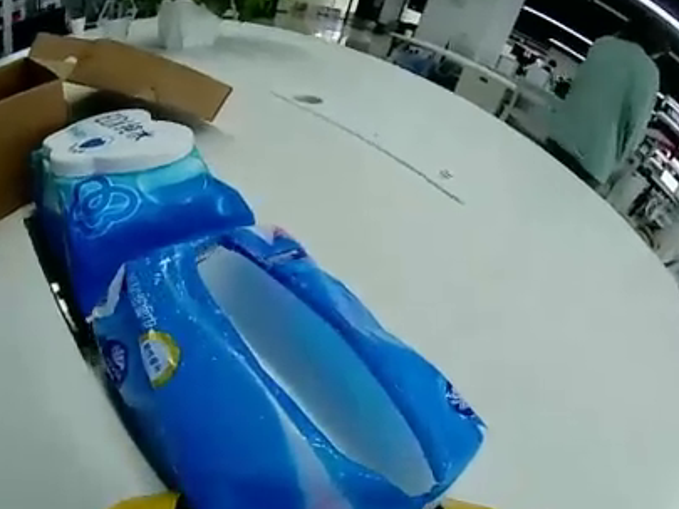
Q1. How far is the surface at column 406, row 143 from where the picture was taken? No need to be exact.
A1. 42 cm

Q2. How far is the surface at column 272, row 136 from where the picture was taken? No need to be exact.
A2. 34 cm

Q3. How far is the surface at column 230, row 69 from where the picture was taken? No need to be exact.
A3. 53 cm

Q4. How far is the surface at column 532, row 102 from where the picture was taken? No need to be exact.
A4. 255 cm

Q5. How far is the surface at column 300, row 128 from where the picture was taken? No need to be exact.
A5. 37 cm

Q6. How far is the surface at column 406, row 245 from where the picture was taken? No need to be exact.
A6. 26 cm

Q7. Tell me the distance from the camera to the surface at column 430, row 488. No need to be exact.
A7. 8 cm

